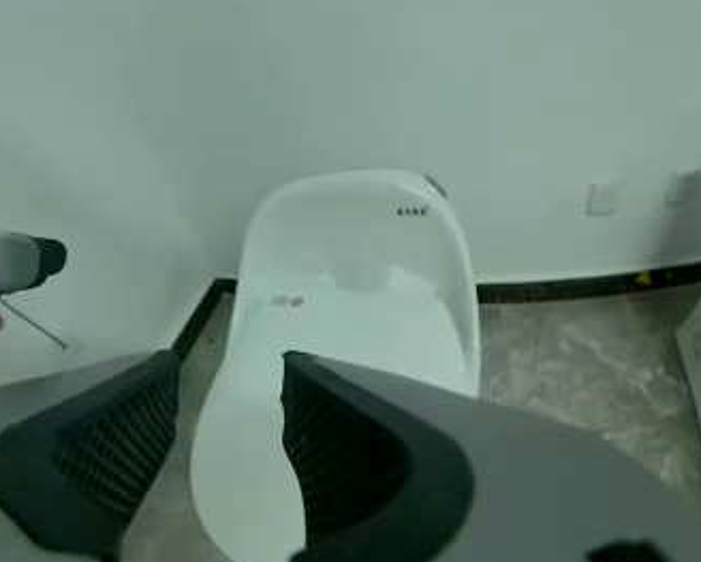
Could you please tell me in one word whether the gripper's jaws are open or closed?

Open

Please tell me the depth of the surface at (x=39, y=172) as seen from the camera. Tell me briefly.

Maybe 49.7 cm.

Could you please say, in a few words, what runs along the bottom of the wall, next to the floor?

A dark baseboard strip

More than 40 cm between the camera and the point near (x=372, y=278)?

yes

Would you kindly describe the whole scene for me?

A smooth white seat-like object with a raised, rounded back stands near the corner of a room with plain pale walls. The floor is grey with a mottled pattern, and there are two wall plates on the right. The dark, textured jaws of a gripper are in the foreground.

